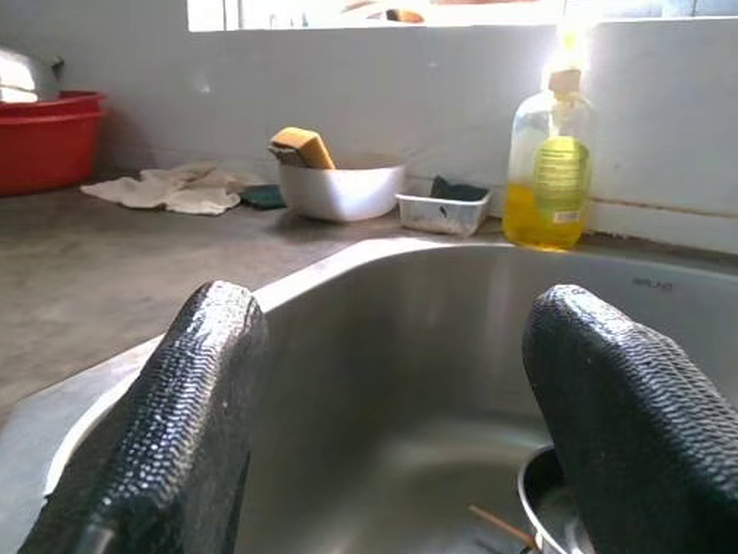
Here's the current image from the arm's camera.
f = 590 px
From the lens, the surface at [193, 325] is about 0.08 meters away.
Of the two, the surface at [545, 372] and the surface at [490, 300], the one nearest the camera is the surface at [545, 372].
With the surface at [623, 372] set to zero depth, the surface at [386, 145] sits at 0.56 meters.
